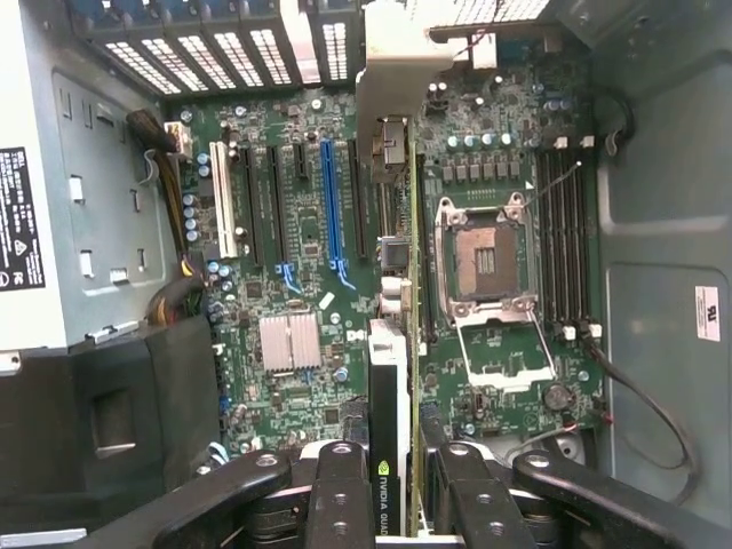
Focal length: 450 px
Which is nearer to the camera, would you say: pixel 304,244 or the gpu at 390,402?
the gpu at 390,402

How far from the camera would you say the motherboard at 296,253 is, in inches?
13.9 in

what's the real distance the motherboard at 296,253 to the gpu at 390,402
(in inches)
9.5 in

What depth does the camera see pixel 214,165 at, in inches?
13.1 in

